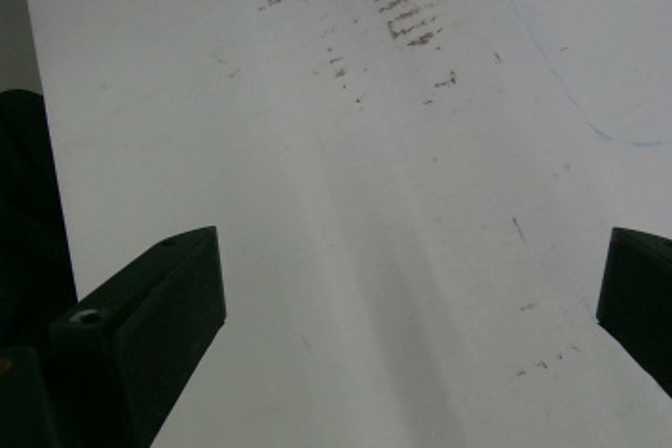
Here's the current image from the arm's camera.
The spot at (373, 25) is 0.0 cm above the table.
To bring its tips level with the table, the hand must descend 10.6 cm.
